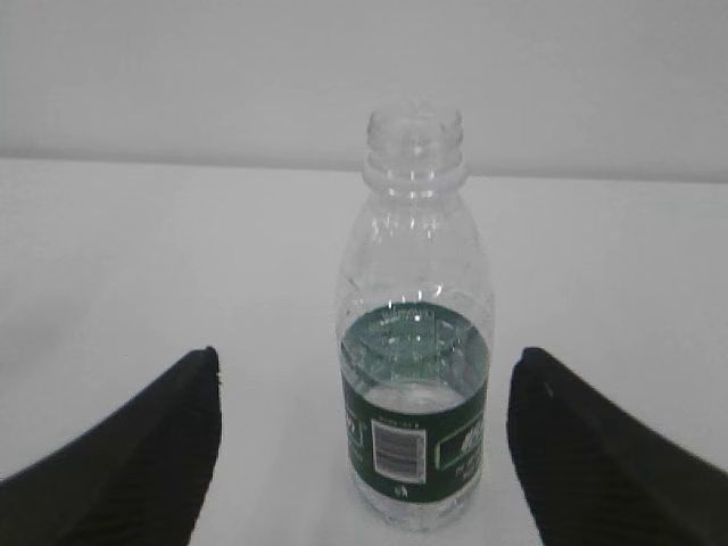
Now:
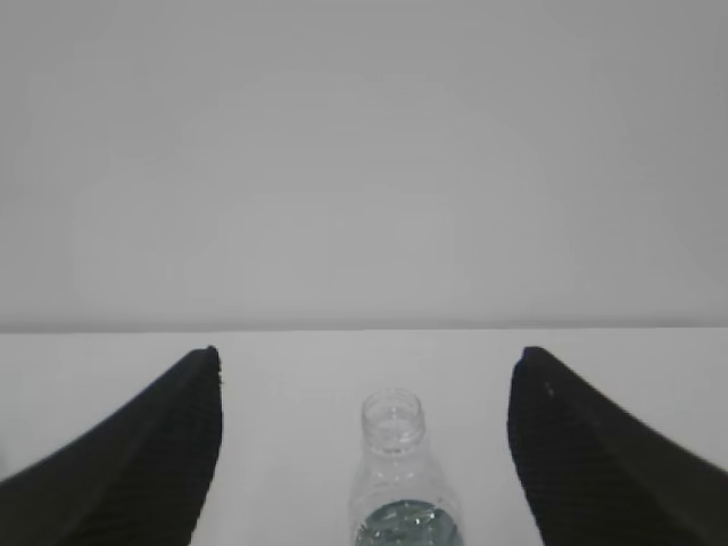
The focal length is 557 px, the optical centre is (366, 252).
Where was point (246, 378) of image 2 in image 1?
[222, 226]
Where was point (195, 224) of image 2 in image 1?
[162, 41]
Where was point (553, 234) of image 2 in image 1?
[601, 67]
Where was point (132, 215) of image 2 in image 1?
[86, 26]
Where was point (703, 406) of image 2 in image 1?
out of view
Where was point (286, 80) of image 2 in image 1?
out of view
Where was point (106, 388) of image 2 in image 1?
[57, 230]
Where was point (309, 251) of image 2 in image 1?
[302, 84]
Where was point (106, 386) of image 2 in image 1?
[57, 228]
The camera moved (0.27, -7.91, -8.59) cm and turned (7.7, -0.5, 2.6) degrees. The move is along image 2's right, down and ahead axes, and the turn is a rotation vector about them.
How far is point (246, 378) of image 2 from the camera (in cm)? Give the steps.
Match in image 1: (222, 226)
Lens distortion: small
With the camera's turn undone = (222, 226) rotated by (-7.7, 0.5, -2.6) degrees = (227, 307)
Shift in y = 307 - 378 = -71 px
Pixels from centre = 307 - 252 = 55 px
Depth = (focal length * move down - pixels from centre * move ahead) / shift = (557 * (-7.91) - 55 * (-8.59)) / (-71) = (-4405.87 - (-472.45)) / (-71) = -3933.42 / (-71) = 55.4 cm
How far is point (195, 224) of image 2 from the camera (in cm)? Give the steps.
Match in image 1: (162, 41)
Lens distortion: small
With the camera's turn undone = (162, 41) rotated by (-7.7, 0.5, -2.6) degrees = (168, 132)
Shift in y = 132 - 224 = -92 px
Pixels from centre = 132 - 252 = -120 px
Depth = (focal length * move down - pixels from centre * move ahead) / shift = (557 * (-7.91) - (-120) * (-8.59)) / (-92) = (-4405.87 - 1030.8) / (-92) = -5436.67 / (-92) = 59.1 cm
